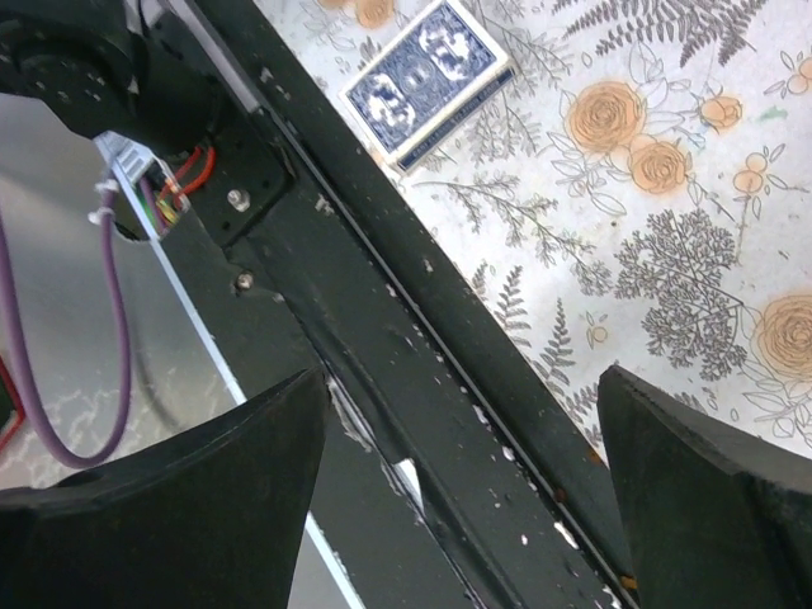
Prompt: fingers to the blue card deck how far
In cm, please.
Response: 22.3 cm.

